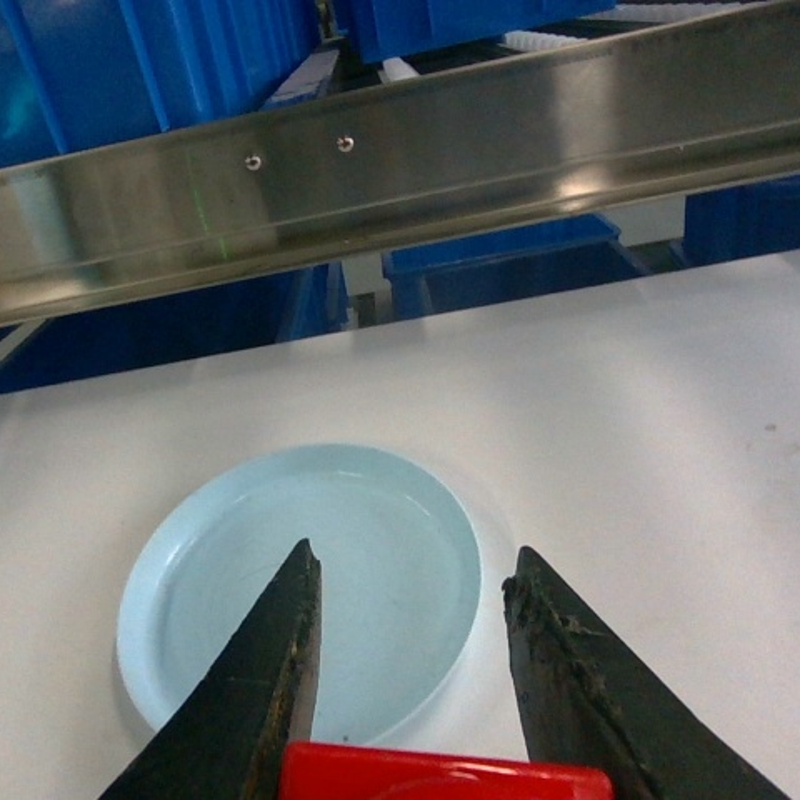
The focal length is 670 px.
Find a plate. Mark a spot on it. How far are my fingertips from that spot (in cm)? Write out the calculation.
Where the fingertips would meet: at (412, 563), depth ≈ 10.1 cm
Plate: at (390, 534), depth ≈ 36.3 cm
Forward = object depth - fingertip depth = 36.3 - 10.1 = 26.2 cm
Right of the fingertips ≈ 1.2 cm
Down from the fingertips ≈ 4.3 cm
Straight-line distance = sqrt(forward^2 + right^2 + down^2) = sqrt(26.2^2 + 1.2^2 + 4.3^2) = 26.6 cm
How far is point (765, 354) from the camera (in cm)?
43.0
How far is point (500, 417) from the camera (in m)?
0.43
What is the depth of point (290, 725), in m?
0.07
